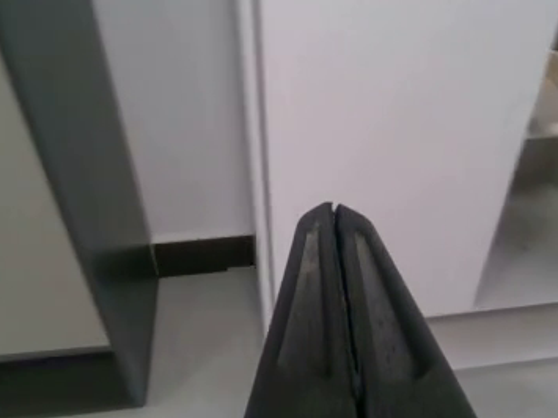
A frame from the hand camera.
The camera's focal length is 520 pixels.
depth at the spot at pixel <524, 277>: 595 mm
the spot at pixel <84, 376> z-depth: 584 mm
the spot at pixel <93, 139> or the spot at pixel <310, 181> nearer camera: the spot at pixel <310, 181>
